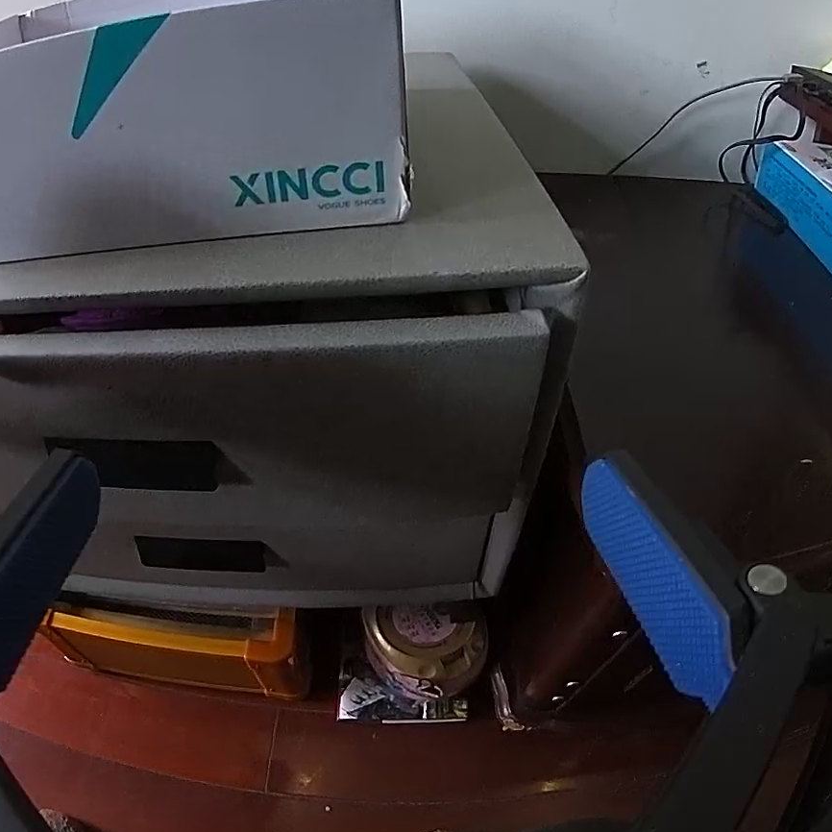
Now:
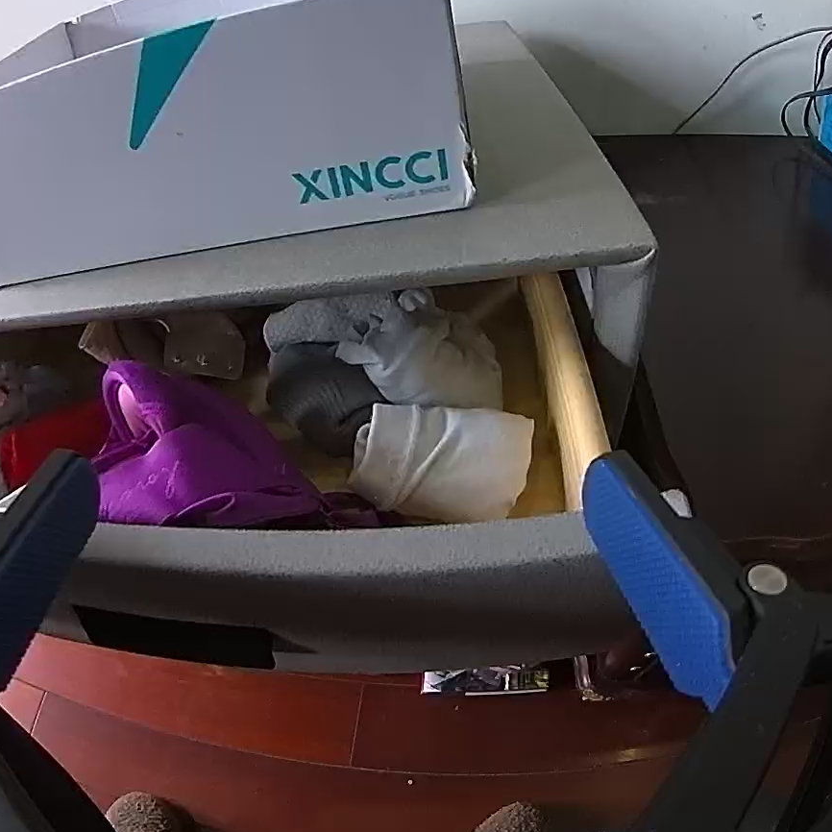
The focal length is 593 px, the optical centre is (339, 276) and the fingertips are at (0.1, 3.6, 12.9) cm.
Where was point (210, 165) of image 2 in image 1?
[149, 161]
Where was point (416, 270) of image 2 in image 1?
[345, 279]
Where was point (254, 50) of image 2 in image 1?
[203, 49]
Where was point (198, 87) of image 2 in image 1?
[144, 81]
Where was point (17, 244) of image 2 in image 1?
out of view
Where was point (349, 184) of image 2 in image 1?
[285, 190]
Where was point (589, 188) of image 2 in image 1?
[523, 211]
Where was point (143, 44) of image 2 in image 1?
[96, 32]
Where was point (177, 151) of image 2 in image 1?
[117, 144]
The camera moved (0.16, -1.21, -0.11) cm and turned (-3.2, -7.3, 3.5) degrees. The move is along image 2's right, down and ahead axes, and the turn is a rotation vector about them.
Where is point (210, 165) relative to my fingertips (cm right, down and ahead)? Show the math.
Same point in image 1: (149, 161)
Lens distortion: too large to triangulate
Depth by eye ≈ 26.5 cm
Right of the camera ≈ -5.9 cm
Down from the camera ≈ -5.1 cm
Offset = (right, down, depth) - fingertips = (-5.9, -5.1, 26.5) - (0.1, 3.6, 12.9) = (-6.0, -8.7, 13.6) cm
Between the fingers? no
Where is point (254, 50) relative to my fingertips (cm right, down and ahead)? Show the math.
Same point in image 1: (203, 49)
Lens distortion: too large to triangulate
Depth by eye ≈ 22.8 cm
Right of the camera ≈ -3.5 cm
Down from the camera ≈ -9.2 cm
Offset = (right, down, depth) - fingertips = (-3.5, -9.2, 22.8) - (0.1, 3.6, 12.9) = (-3.6, -12.8, 9.9) cm
Between the fingers? no
